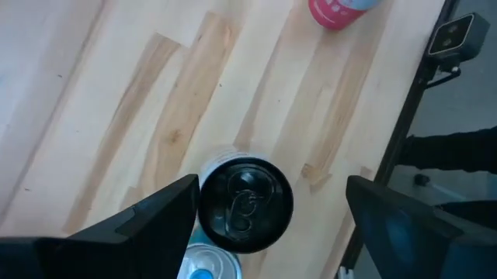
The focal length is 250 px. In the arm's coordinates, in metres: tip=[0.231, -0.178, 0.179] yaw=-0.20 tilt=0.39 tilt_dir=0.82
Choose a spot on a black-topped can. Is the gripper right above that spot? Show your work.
Black-topped can: pixel (245, 205)
Going straight down, the gripper lands at: (258, 176)
Error right in the picture: about -0.007 m
Error up in the picture: about -0.016 m
Picture right, in the arm's axes = (cos(yaw), sin(yaw)) = (cos(-0.20), sin(-0.20)) = (0.980, -0.199)
Picture up, in the arm's axes = (-sin(yaw), cos(yaw)) = (0.199, 0.980)
Move = error right * picture right + error up * picture up = -0.007 * (0.980, -0.199) + (-0.016) * (0.199, 0.980) = (-0.010, -0.014) m
New position = tip + move = (0.231, -0.178) + (-0.010, -0.014) = (0.221, -0.192) m
Length of the move = sqrt((-0.010)^2 + (-0.014)^2) = 0.017 m
Lined up (within 0.02 m)? 0.017 < 0.02, so yes
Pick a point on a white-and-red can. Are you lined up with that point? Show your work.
White-and-red can: pixel (335, 12)
Going straight down, the gripper lands at: (258, 176)
Error right in the picture: about 0.116 m
Error up in the picture: about 0.157 m
Picture right, in the arm's axes = (cos(yaw), sin(yaw)) = (cos(-0.20), sin(-0.20)) = (0.980, -0.199)
Picture up, in the arm's axes = (-sin(yaw), cos(yaw)) = (0.199, 0.980)
Move = error right * picture right + error up * picture up = 0.116 * (0.980, -0.199) + 0.157 * (0.199, 0.980) = (0.145, 0.131) m
New position = tip + move = (0.231, -0.178) + (0.145, 0.131) = (0.376, -0.047) m
Length of the move = sqrt(0.145^2 + 0.131^2) = 0.195 m
Lined up (within 0.02 m)? 0.195 >= 0.02, so no
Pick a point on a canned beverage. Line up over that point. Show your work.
Canned beverage: pixel (210, 263)
Going straight down, the gripper lands at: (258, 176)
Error right in the picture: about -0.025 m
Error up in the picture: about -0.059 m
Picture right, in the arm's axes = (cos(yaw), sin(yaw)) = (cos(-0.20), sin(-0.20)) = (0.980, -0.199)
Picture up, in the arm's axes = (-sin(yaw), cos(yaw)) = (0.199, 0.980)
Move = error right * picture right + error up * picture up = -0.025 * (0.980, -0.199) + (-0.059) * (0.199, 0.980) = (-0.036, -0.053) m
New position = tip + move = (0.231, -0.178) + (-0.036, -0.053) = (0.195, -0.231) m
Length of the move = sqrt((-0.036)^2 + (-0.053)^2) = 0.064 m
Lined up before the move (within 0.02 m)? 0.064 >= 0.02, so no
